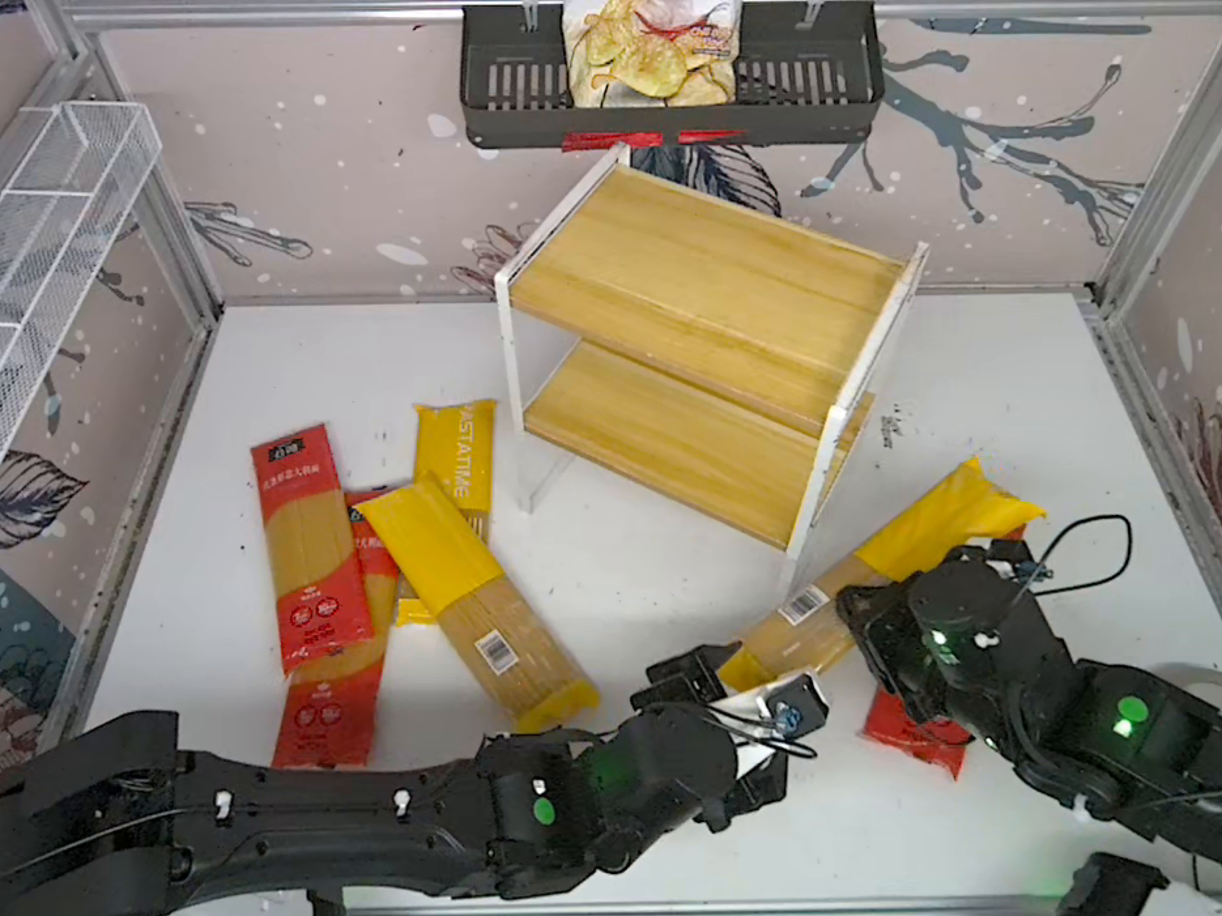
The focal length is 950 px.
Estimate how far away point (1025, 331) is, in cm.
121.5
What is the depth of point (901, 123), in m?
1.09
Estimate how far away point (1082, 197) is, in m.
1.18
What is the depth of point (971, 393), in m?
1.15
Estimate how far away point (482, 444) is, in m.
1.08
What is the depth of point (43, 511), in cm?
94.6
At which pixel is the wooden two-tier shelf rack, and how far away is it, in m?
(710, 354), 0.737 m
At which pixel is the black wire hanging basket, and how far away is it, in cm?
(797, 68), 96.6 cm
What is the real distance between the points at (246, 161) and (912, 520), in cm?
84.5
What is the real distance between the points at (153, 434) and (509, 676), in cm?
58.6
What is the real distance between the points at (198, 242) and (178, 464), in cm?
30.0
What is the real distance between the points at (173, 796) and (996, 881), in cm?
67.8
